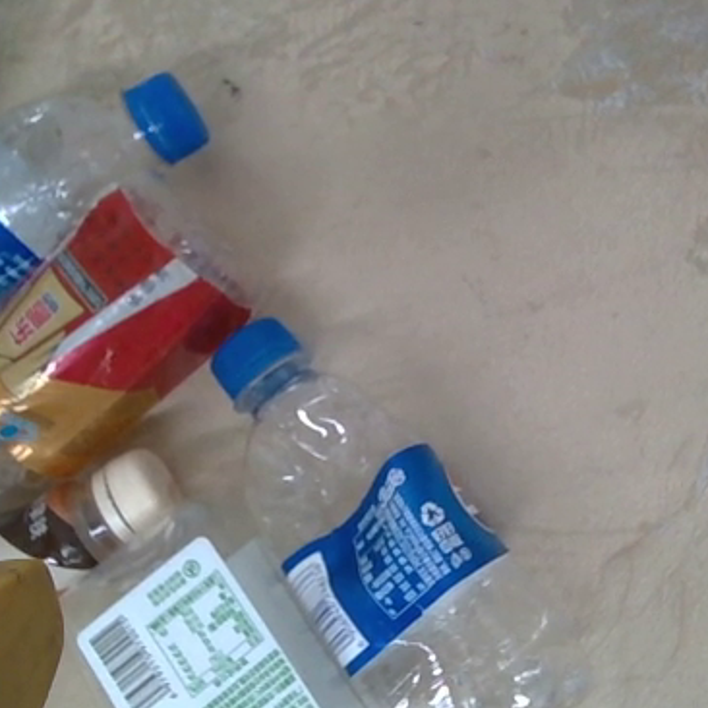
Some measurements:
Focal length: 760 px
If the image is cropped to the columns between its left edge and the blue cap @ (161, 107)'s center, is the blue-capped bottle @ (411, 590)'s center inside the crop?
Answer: no
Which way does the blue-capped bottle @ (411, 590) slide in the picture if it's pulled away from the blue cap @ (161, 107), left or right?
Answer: right
